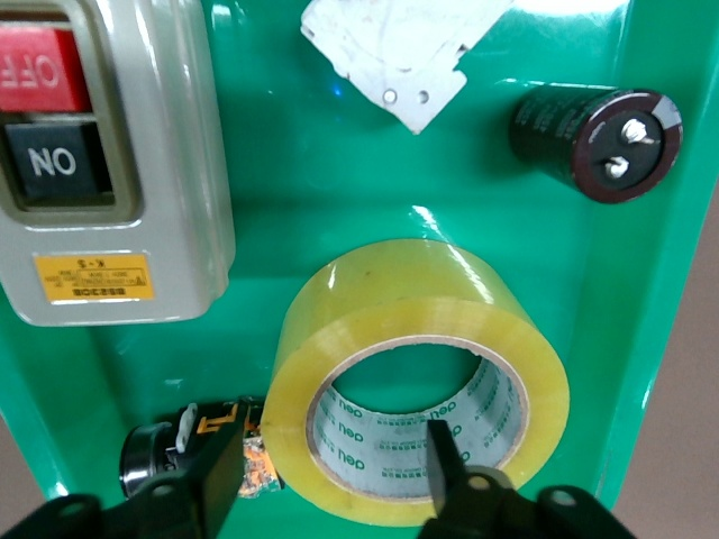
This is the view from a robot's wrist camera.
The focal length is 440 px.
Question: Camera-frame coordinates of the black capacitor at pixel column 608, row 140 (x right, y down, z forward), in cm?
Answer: 6.5, -3.5, 11.4

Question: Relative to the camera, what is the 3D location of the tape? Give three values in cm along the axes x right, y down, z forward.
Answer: 1.2, 0.6, 13.7

